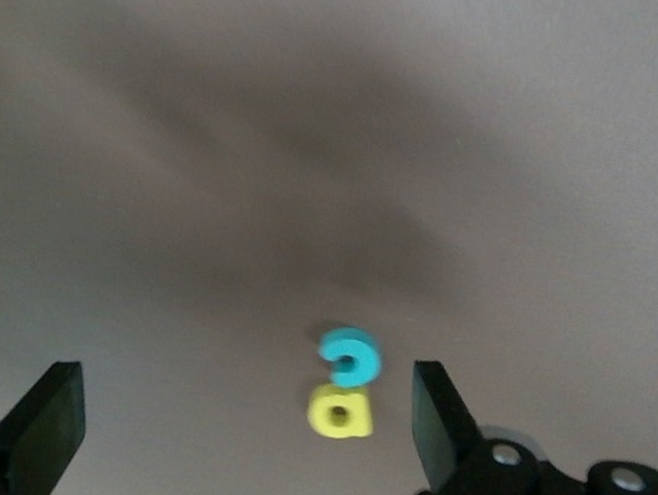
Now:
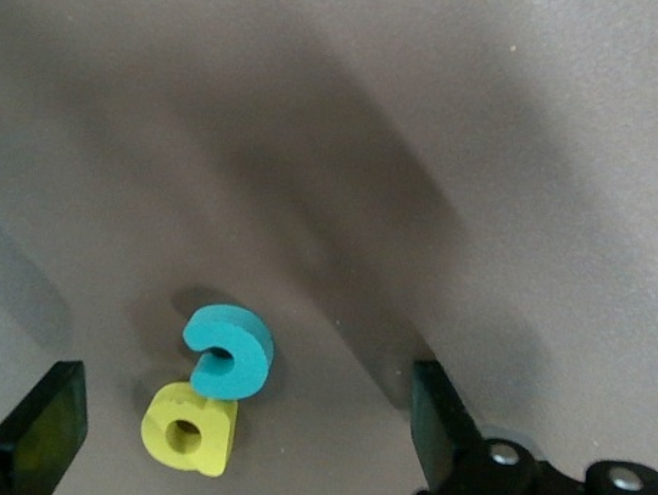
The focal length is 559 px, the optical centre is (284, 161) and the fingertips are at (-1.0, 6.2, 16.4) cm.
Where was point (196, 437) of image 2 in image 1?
[347, 415]
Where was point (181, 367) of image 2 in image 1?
[324, 372]
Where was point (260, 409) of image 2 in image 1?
[382, 388]
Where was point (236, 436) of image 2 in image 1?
[373, 408]
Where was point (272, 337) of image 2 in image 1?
[375, 341]
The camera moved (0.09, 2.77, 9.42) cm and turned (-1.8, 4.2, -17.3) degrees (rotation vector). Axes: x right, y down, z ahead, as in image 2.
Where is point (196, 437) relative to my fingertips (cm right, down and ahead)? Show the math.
Same point in image 1: (347, 415)
Lens distortion: small
Without the rotation = (347, 415) rotated by (1.8, -4.2, 17.3) degrees = (231, 395)
Parallax in y = 395 - 437 = -42 px
Pixels from centre = 395 - 161 = 234 px
Depth = (focal length × move down - pixels from centre × move ahead) / parallax = (559 × 2.77 - 234 × 9.42) / (-42) = (1548.43 - 2204.28) / (-42) = -655.85 / (-42) = 15.6 cm
Right of the camera = (x - centre x) × depth / focal length = (196 - 284) × 15.6 / 559 = -2.5 cm
Down from the camera = (y - centre y) × depth / focal length = (437 - 161) × 15.6 / 559 = 7.7 cm
From the fingertips = (right, down, depth) - fingertips = (-2.5, 7.7, 15.6) - (-1.0, 6.2, 16.4) = (-1.5, 1.5, -0.8) cm
Between the fingers? maybe
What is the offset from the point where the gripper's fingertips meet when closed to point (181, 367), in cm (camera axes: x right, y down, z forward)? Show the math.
Same point in image 1: (324, 372)
Lens distortion: small
Without the rotation = (324, 372) rotated by (1.8, -4.2, 17.3) degrees = (222, 349)
Parallax in x = 222 - 181 = 41 px
Pixels from centre = 222 - 284 = -62 px
Depth = (focal length × move right - pixels from centre × move ahead) / parallax = (559 × 0.09 - (-62) × 9.42) / 41 = (50.31 - (-584.04)) / 41 = 634.35 / 41 = 15.5 cm
Right of the camera = (x - centre x) × depth / focal length = (181 - 284) × 15.5 / 559 = -2.9 cm
Down from the camera = (y - centre y) × depth / focal length = (367 - 161) × 15.5 / 559 = 5.7 cm
From the fingertips = (right, down, depth) - fingertips = (-2.9, 5.7, 15.5) - (-1.0, 6.2, 16.4) = (-1.9, -0.5, -0.9) cm
Between the fingers? yes
